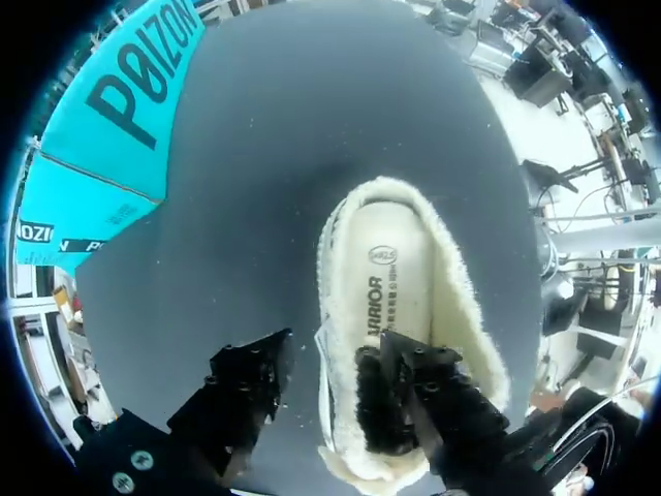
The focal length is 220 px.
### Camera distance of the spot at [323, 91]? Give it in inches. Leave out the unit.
6.5

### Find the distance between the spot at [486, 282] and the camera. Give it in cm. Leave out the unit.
16.3

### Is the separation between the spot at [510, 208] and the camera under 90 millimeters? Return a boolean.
False

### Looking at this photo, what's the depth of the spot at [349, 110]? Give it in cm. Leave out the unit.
16.5

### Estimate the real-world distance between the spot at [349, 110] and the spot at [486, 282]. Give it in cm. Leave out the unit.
19.9

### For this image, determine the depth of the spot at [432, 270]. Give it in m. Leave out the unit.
0.126

